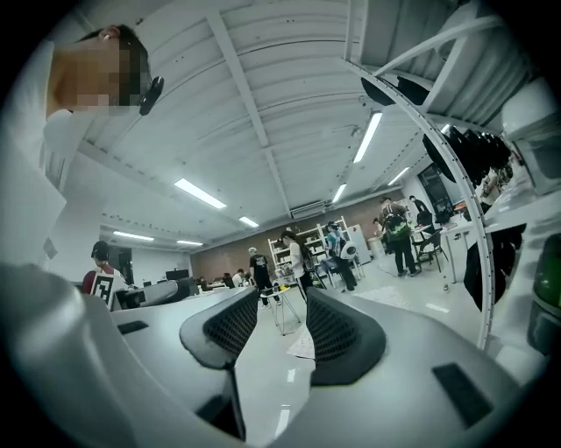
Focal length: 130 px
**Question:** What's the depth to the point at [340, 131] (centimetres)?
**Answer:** 213.6 centimetres

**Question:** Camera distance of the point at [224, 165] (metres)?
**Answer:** 2.293 metres

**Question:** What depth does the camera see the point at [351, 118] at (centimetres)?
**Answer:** 184.8 centimetres

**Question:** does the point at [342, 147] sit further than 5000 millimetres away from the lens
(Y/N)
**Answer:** N

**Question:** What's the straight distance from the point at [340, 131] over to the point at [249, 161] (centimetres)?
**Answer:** 191.2 centimetres

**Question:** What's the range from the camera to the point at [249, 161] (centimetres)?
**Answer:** 238.5 centimetres

